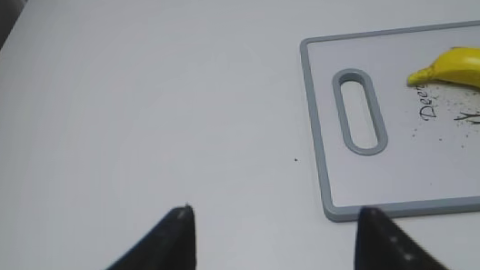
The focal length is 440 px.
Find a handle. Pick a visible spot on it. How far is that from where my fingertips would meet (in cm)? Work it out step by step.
Where the fingertips would meet: pixel (274, 242), depth ≈ 12.0 cm
Handle: pixel (346, 75), depth ≈ 47.1 cm
Ahead = object depth - fingertip depth = 47.1 - 12.0 = 35.1 cm
Right of the fingertips ≈ 8.2 cm
Down from the fingertips ≈ -8.1 cm
Distance = √(ahead² + right² + down²) = √(35.1² + 8.2² + (-8.1)²) = 36.9 cm
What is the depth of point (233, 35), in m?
0.541
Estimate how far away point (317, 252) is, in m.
0.352
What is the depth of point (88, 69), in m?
0.526
